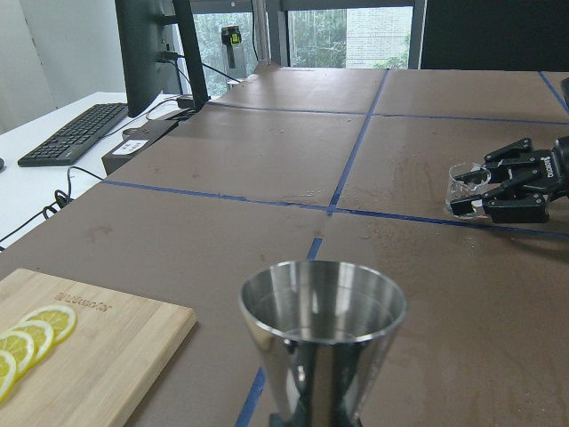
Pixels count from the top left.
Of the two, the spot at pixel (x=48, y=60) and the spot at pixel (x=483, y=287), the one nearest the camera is the spot at pixel (x=483, y=287).
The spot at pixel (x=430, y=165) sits 678 mm from the camera.
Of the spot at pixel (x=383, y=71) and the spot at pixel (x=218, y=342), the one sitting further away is the spot at pixel (x=383, y=71).
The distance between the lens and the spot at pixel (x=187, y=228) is 565 mm.
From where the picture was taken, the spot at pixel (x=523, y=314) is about 403 mm away.
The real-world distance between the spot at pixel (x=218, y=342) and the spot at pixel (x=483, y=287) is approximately 280 mm.
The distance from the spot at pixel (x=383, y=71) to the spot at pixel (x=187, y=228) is 886 mm.
